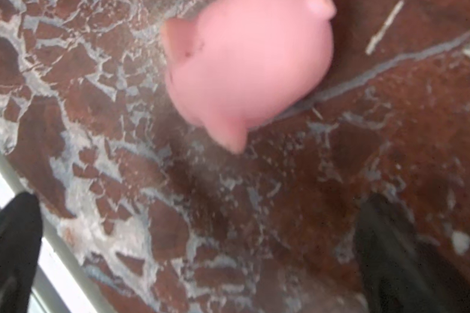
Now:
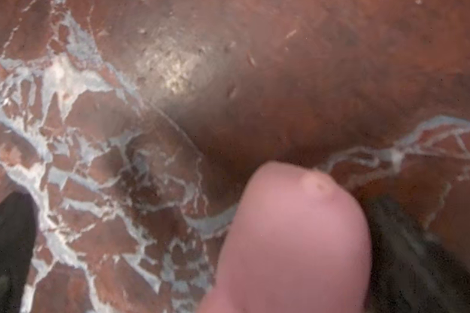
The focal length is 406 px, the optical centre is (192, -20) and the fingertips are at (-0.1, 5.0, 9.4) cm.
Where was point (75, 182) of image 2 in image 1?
[44, 23]
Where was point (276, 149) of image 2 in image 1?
out of view
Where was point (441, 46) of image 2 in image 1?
out of view
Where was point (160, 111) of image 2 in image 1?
out of view
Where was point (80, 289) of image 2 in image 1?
[54, 114]
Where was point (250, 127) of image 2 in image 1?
out of view
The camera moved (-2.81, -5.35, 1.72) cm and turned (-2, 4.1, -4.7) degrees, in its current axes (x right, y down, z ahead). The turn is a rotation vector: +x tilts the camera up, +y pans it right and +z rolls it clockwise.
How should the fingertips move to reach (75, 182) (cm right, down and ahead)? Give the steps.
Same point in image 1: (44, 23)
Lens distortion: small
With the camera's turn undone = (44, 23) rotated by (2, -4.1, 4.7) degrees = (8, -4)
Parallax in y = -4 - 182 = -186 px
Pixels from centre = -4 - (-20) = 16 px
Depth = (focal length * move down - pixels from centre * move ahead) / parallax = (406 * (-5.35) - 16 * 1.72) / (-186) = (-2172.1 - 27.52) / (-186) = -2199.62 / (-186) = 11.8 cm
Right of the camera ≈ -3.4 cm
Down from the camera ≈ 5.5 cm
Offset = (right, down, depth) - fingertips = (-3.4, 5.5, 11.8) - (-0.1, 5.0, 9.4) = (-3.3, 0.5, 2.4) cm
Is that point where the fingertips would close? no
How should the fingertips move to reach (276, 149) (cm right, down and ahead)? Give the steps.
Same point in image 1: out of view, so can't triangulate
Estimated depth ≈ 10.6 cm
Right of the camera ≈ 2.2 cm
Down from the camera ≈ 4.1 cm
Offset = (right, down, depth) - fingertips = (2.2, 4.1, 10.6) - (-0.1, 5.0, 9.4) = (2.3, -0.9, 1.2) cm
Is that point where the fingertips would close? maybe
